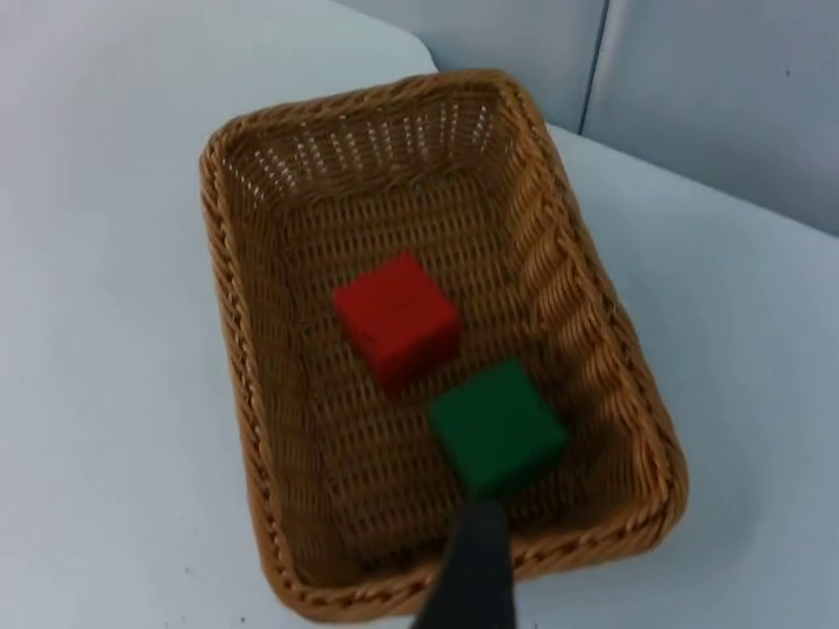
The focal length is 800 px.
### How broad is the green cube located at 493,425?
0.052 meters

### which is deeper the basket or the red cube located at 400,321
the basket

### What distance separates the green cube located at 493,425 from the camera?
0.374 meters

